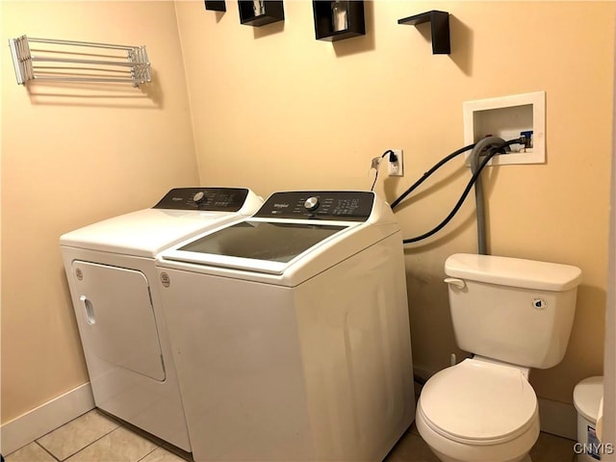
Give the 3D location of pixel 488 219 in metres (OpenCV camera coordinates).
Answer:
(0.68, -0.04, 1.80)

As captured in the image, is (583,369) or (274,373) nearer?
(274,373)

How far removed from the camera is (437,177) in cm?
189

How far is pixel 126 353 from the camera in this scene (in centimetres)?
196

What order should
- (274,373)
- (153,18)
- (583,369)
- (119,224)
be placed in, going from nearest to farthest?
1. (274,373)
2. (583,369)
3. (119,224)
4. (153,18)

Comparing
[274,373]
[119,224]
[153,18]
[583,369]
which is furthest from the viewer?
[153,18]

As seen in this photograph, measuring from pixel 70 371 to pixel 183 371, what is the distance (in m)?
0.83

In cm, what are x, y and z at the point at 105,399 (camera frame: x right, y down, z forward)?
(-93, 78, 218)

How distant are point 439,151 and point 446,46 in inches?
15.1

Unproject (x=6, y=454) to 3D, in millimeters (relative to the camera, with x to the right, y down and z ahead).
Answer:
(-1279, 949, 2016)

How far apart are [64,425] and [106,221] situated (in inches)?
38.0

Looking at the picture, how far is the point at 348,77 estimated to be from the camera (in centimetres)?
202

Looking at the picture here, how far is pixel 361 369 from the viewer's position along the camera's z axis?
5.36 feet

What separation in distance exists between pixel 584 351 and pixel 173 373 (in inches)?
59.1

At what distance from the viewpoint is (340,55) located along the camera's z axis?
2.02m

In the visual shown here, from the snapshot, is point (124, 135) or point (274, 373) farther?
point (124, 135)

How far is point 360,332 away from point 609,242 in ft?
3.86

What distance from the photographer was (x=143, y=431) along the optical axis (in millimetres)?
2105

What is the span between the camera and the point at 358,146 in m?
2.07

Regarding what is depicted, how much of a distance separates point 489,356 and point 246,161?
58.7 inches

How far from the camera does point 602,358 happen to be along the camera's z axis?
1.67 meters

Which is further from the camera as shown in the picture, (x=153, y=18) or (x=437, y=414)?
(x=153, y=18)

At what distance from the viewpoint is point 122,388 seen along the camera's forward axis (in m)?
2.06
